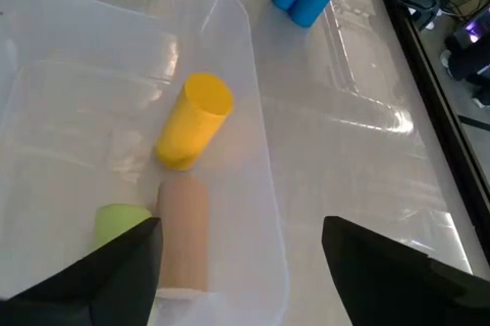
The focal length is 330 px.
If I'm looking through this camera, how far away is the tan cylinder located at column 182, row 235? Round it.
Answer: 7in
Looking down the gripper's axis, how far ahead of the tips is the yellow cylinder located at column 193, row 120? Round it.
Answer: 3in
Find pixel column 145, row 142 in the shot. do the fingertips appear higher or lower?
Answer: lower
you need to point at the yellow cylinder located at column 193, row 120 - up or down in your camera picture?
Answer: up
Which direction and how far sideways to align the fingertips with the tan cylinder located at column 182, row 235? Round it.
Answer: left 1in
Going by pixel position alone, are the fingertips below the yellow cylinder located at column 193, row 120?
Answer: yes
